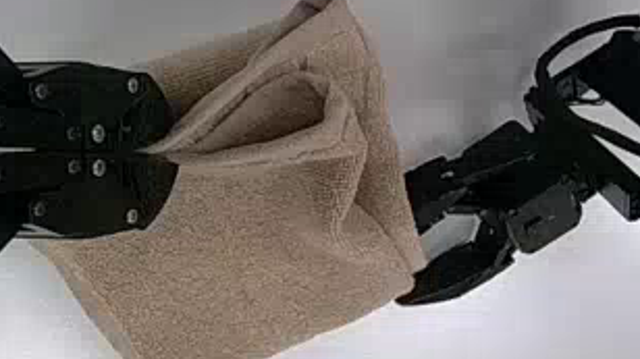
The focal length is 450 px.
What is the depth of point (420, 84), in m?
0.308
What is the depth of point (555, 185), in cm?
26.7
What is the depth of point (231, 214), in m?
0.246
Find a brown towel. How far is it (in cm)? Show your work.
Pixel: (277, 250)
Opposite edges: (63, 274), (388, 131)
Apparent size = sqrt((388 - 63)^2 + (274 - 131)^2) = 355 px
Real size: about 18.7 cm
Distance = focal length * real size / apparent size = 450 * 18.7 / 355 = 23.7 cm
